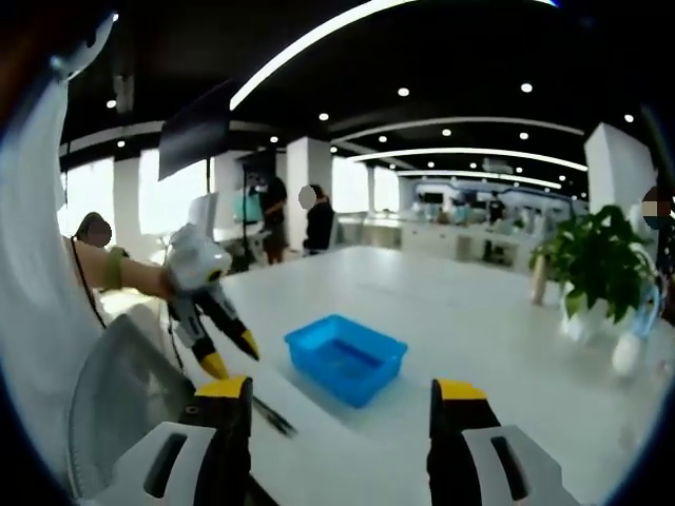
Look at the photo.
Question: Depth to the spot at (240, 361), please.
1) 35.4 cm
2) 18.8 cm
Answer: 1

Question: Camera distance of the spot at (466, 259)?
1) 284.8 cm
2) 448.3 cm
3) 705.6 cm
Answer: 1

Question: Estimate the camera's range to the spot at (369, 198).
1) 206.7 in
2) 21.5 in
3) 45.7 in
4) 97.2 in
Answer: 1

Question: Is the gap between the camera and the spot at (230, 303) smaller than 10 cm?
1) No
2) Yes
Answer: 1

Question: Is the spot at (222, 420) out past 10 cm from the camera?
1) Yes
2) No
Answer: 2

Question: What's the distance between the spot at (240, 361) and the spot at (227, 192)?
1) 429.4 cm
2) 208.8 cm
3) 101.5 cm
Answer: 1

